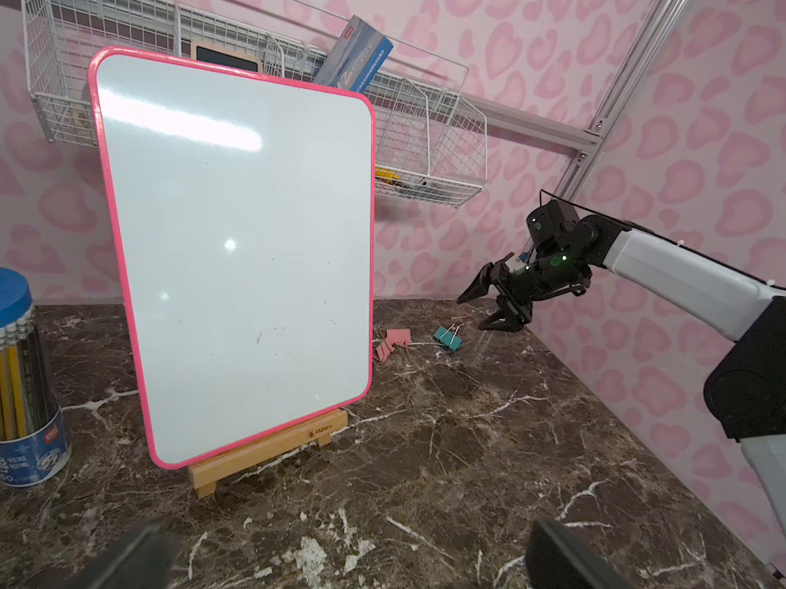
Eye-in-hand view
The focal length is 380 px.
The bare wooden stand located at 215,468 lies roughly 0.33m from the fingertips.
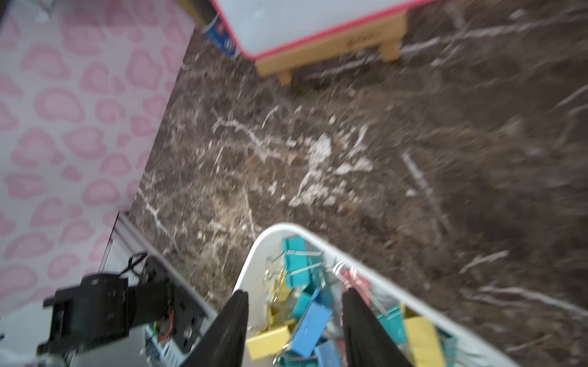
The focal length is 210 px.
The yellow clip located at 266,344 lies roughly 0.16m from the fingertips.
